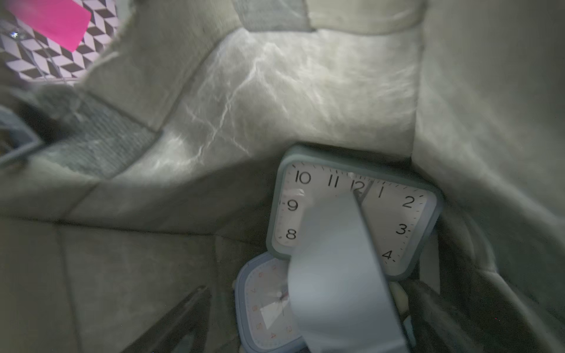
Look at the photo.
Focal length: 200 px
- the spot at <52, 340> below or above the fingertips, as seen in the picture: below
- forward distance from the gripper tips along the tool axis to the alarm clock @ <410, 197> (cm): 3
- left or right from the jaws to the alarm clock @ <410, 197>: right
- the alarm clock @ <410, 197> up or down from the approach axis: up
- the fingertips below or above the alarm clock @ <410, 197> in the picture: below
